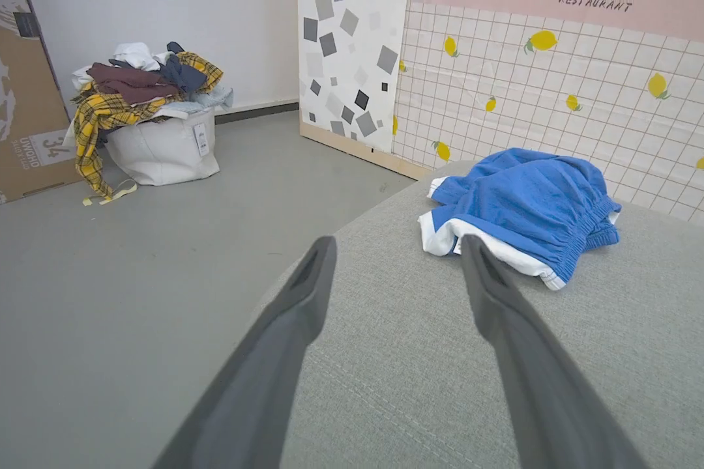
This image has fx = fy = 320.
Query: Hey, how wide's the garment at column 141, row 85? Reply in plain English.
Result: roughly 103 millimeters
Query: Which is the closer of the two, the small white label at column 199, row 127 or the garment at column 141, row 85? Reply in plain English.
Result: The closer one is the garment.
